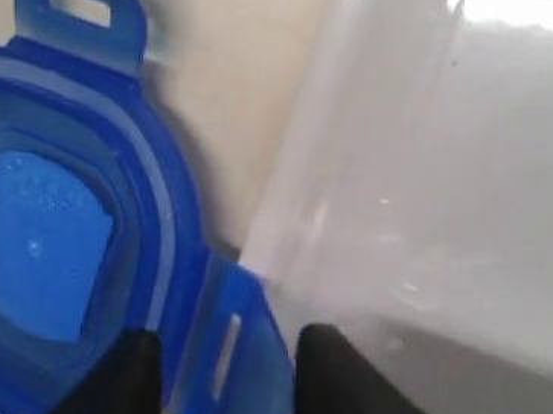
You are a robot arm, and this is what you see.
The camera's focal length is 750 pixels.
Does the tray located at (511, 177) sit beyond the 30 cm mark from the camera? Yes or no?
no
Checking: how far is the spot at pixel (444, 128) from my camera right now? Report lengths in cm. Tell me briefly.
The spot at pixel (444, 128) sits about 12.9 cm away.
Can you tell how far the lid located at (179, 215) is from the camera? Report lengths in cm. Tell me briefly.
Roughly 13.1 cm.
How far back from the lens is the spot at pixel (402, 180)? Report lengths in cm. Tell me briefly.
It's 13.2 cm away.
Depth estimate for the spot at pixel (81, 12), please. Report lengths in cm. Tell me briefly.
Looks like 14.1 cm.
